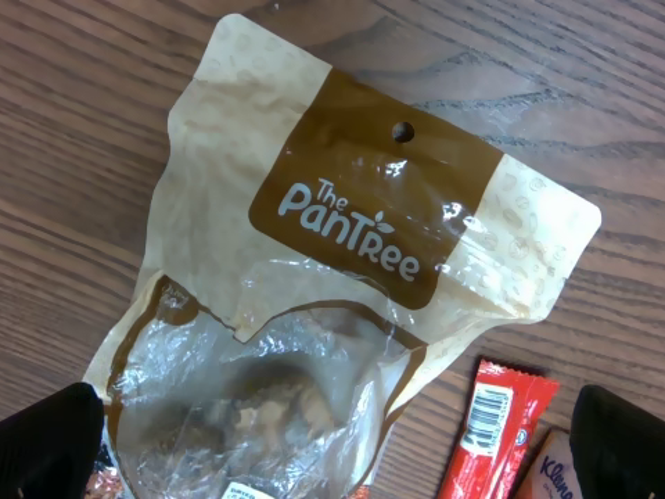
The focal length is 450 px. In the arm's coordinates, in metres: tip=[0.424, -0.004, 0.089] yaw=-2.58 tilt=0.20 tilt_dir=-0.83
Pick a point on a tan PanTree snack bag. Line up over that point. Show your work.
Tan PanTree snack bag: pixel (358, 237)
Where the gripper would land: (335, 297)
Offset right in the image ≈ 0.007 m
Offset up in the image ≈ 0.023 m
Image right, in the arm's axes = (cos(yaw), sin(yaw)) = (cos(-2.58), sin(-2.58)) = (-0.846, -0.533)
Image up, in the arm's axes = (-sin(yaw), cos(yaw)) = (0.533, -0.846)
Move = offset right × image right + offset up × image up = 0.007 × (-0.846, -0.533) + 0.023 × (0.533, -0.846) = (0.006, -0.023) m
Target = tip + move = (0.424, -0.004) + (0.006, -0.023) = (0.430, -0.027) m
Distance to move = √(0.006² + (-0.023)²) = 0.024 m
Lined up before moving (within 0.02 m)? 0.024 ≥ 0.02, so no
